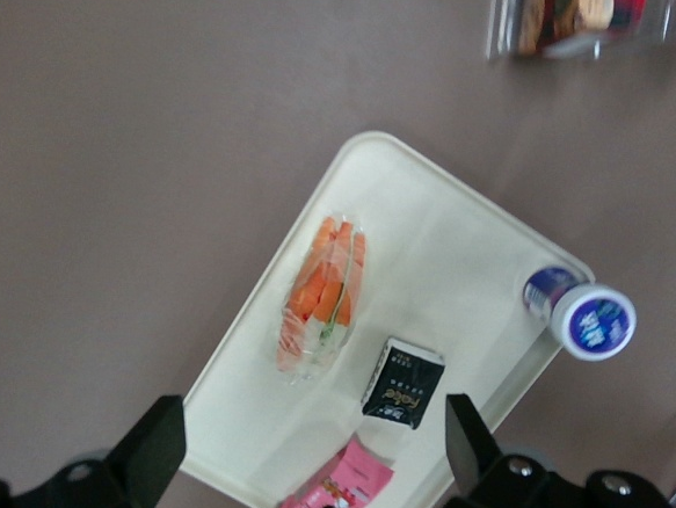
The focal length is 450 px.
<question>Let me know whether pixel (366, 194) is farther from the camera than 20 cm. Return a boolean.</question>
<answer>true</answer>
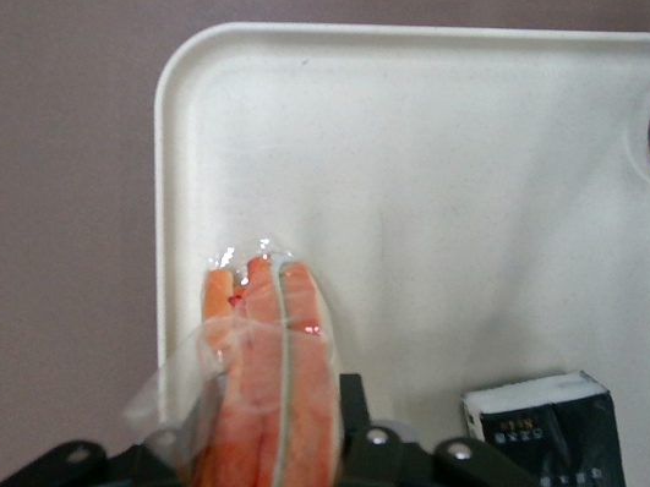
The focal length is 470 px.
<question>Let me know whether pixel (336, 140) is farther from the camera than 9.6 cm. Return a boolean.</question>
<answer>true</answer>
